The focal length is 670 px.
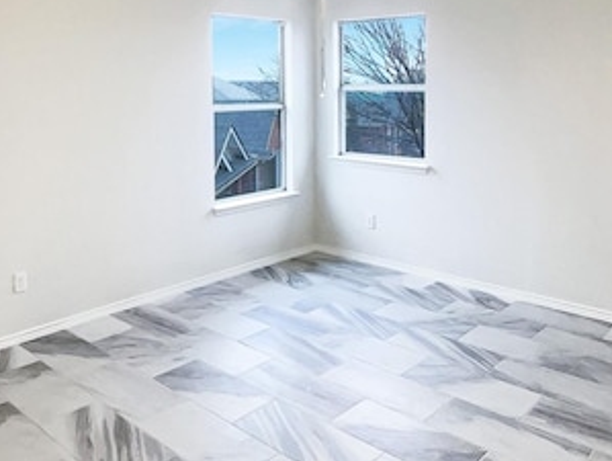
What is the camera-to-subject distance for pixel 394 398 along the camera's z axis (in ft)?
10.7

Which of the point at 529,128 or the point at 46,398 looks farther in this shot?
the point at 529,128

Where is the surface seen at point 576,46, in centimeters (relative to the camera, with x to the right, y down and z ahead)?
(167, -112, 432)

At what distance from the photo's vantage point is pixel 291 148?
5765 millimetres

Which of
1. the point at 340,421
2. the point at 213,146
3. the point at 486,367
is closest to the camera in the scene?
the point at 340,421

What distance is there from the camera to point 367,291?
4914 mm

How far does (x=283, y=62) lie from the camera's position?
18.7 ft

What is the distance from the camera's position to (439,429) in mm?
2960

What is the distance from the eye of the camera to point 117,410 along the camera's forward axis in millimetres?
3139

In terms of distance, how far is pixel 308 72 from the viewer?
5.83 metres

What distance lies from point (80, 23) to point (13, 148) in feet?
2.88

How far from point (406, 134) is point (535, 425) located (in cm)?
298

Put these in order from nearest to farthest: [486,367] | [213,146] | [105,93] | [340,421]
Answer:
[340,421] → [486,367] → [105,93] → [213,146]

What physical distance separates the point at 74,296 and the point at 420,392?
7.67 ft

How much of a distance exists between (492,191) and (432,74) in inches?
38.5

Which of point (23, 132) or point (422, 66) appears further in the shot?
point (422, 66)

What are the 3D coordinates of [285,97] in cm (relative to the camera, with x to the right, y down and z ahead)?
(-17, -108, 571)

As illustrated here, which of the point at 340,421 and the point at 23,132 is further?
the point at 23,132

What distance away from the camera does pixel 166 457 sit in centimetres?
272

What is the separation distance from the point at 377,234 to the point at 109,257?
7.23 ft

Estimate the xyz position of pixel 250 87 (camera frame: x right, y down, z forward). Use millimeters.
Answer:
(-447, -1133, 5568)

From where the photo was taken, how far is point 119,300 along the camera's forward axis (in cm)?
457

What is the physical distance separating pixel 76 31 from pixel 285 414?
2.65 meters
